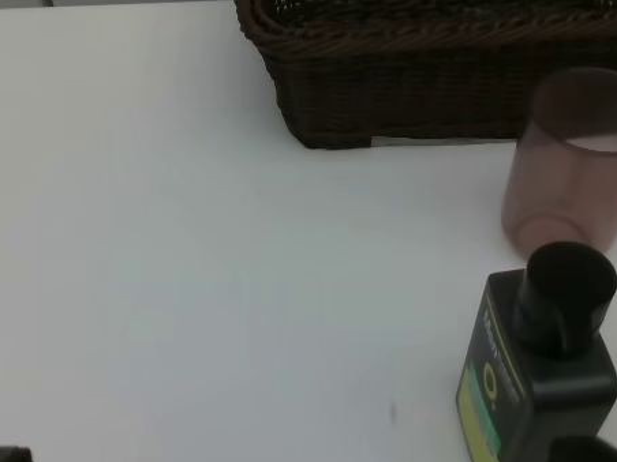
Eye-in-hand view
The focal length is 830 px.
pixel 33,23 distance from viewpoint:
64 cm
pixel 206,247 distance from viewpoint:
49 cm
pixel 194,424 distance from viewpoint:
41 cm
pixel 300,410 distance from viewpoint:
42 cm
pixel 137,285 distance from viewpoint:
47 cm
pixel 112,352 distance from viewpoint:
44 cm
